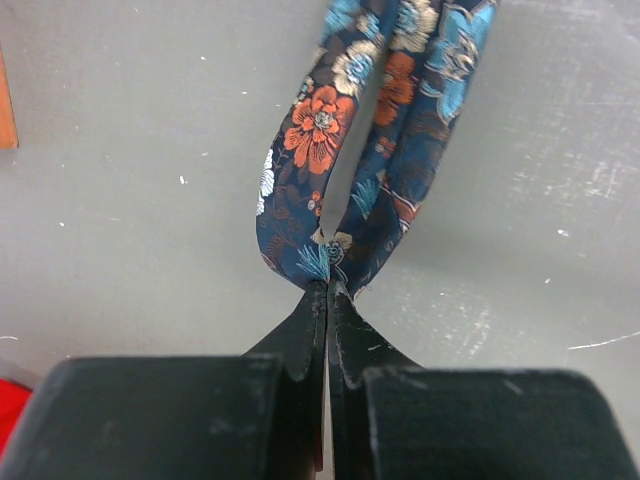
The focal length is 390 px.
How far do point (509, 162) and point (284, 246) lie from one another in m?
0.096

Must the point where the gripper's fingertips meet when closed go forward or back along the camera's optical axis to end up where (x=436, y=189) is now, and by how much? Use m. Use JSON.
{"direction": "forward", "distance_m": 0.020}

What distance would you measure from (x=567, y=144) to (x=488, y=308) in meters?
0.075

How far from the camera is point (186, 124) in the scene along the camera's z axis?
0.668 ft

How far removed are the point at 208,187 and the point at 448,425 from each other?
7.77 inches

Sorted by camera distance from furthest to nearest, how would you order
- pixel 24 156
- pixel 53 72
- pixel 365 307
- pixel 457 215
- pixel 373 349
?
pixel 24 156, pixel 53 72, pixel 365 307, pixel 457 215, pixel 373 349

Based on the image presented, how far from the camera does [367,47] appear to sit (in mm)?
135

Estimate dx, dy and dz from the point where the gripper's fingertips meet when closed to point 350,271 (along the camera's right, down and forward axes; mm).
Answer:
(9, -7, 3)

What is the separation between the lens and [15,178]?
0.261 m

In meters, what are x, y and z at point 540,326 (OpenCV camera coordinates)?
(0.094, 0.037, 0.169)

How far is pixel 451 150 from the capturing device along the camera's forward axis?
163 millimetres

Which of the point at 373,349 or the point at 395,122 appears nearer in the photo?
the point at 373,349

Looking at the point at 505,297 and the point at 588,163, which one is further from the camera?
the point at 505,297

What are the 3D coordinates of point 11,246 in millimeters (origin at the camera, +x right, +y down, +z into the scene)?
(-228, 4, 281)

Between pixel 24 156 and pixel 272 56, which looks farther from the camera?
pixel 24 156

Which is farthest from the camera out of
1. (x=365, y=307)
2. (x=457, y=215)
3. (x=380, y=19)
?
(x=365, y=307)

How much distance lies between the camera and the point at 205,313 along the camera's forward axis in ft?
0.765

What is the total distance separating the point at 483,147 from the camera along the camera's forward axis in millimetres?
158

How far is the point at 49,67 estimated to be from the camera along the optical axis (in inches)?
8.89

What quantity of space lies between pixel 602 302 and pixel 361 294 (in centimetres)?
10.2

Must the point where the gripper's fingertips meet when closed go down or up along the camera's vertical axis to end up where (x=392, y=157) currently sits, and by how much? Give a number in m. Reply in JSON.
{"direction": "up", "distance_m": 0.051}

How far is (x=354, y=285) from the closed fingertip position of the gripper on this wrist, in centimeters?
1.1

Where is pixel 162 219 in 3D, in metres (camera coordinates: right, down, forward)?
(-0.094, -0.012, 0.226)

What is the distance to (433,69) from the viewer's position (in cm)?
13.9

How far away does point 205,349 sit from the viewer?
241 millimetres

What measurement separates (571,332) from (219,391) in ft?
0.579

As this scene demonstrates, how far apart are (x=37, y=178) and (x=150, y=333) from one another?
12.6 centimetres
